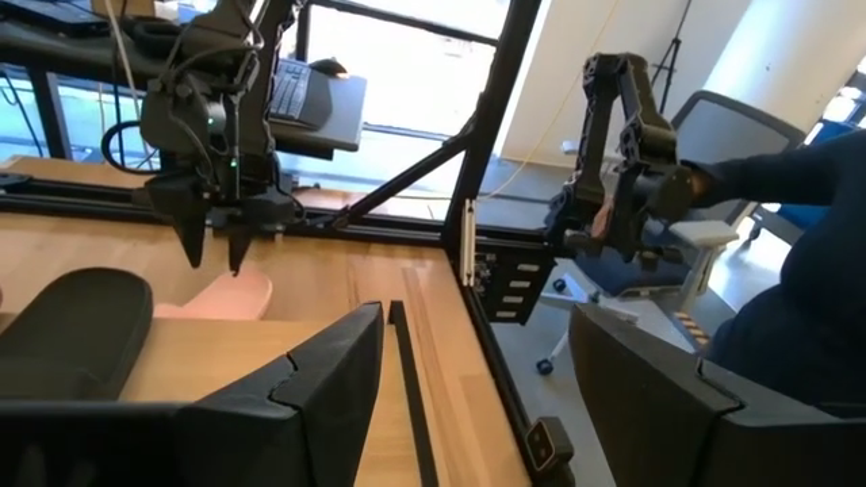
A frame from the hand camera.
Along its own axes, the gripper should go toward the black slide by 9.9 inches to the left and 3.9 inches down.
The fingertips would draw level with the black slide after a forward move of 6.0 inches.
